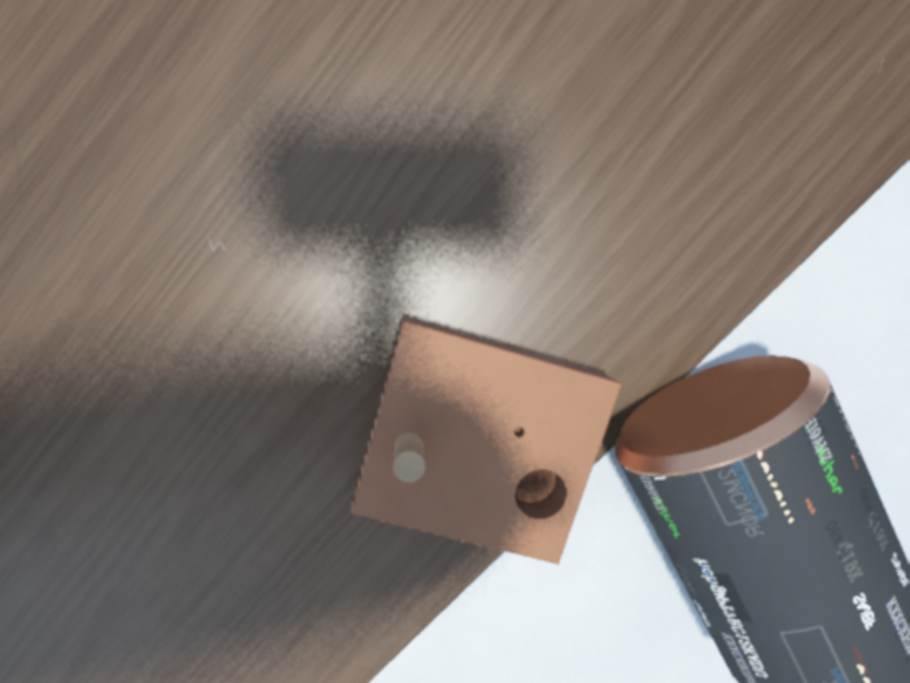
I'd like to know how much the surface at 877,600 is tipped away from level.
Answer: About 14 deg.
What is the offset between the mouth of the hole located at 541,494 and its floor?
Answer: About 0.7 inches.
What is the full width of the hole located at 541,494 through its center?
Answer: About 0.8 inches.
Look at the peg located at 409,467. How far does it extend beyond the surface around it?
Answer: About 0.9 inches.
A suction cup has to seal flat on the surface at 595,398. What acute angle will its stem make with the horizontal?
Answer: About 90 deg.
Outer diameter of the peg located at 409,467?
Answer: About 0.4 inches.
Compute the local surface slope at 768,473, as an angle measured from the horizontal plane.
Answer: About 8 deg.
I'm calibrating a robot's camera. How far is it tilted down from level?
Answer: About 82 deg.
